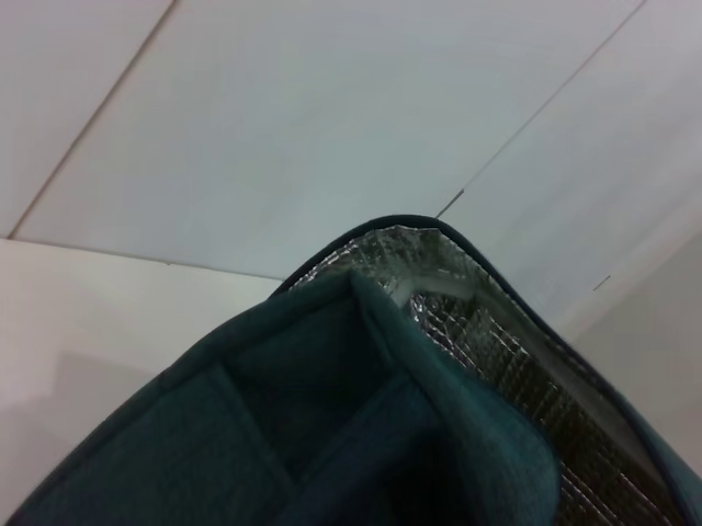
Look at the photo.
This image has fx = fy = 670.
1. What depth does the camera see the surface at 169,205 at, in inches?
Close to 16.7 inches.
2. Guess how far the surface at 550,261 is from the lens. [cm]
The depth is 100.1 centimeters.
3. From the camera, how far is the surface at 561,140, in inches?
Maybe 27.1 inches.
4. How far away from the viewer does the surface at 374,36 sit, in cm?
Maybe 41.5 centimeters.
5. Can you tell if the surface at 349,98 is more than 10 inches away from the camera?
yes
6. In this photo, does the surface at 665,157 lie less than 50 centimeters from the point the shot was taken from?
no
